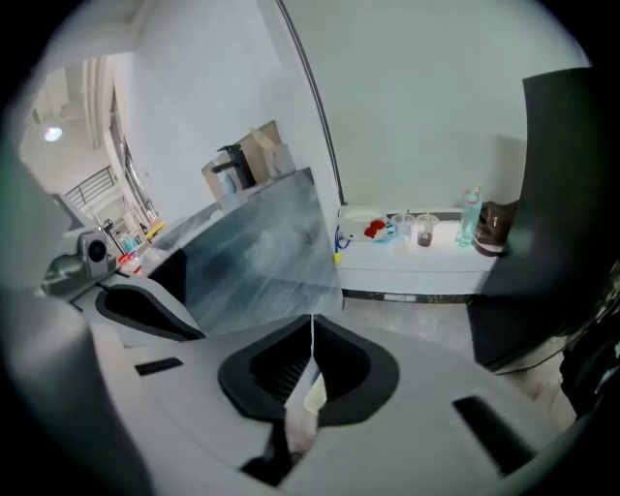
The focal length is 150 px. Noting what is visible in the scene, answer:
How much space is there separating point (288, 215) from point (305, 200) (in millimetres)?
116

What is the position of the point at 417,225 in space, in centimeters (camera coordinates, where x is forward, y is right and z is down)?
(60.8, 50.7, -9.1)

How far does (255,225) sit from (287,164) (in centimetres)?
25.0

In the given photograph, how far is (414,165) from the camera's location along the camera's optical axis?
20.73 inches

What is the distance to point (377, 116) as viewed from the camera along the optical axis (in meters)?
0.465

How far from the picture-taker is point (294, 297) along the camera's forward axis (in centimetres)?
40.8

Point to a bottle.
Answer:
[469,217]

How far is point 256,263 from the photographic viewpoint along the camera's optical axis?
0.925ft

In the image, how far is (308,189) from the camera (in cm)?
47.5

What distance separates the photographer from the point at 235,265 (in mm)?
239

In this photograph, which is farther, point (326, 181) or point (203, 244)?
point (326, 181)

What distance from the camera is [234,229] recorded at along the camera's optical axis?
0.238 metres

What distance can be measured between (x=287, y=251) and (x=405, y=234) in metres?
0.551

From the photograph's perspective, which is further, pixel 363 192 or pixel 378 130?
pixel 363 192

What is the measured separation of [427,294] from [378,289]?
0.961ft

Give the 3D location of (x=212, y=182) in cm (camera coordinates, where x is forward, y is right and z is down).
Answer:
(75.0, -59.5, -37.3)

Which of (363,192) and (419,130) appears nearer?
(419,130)

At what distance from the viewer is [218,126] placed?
0.534 meters
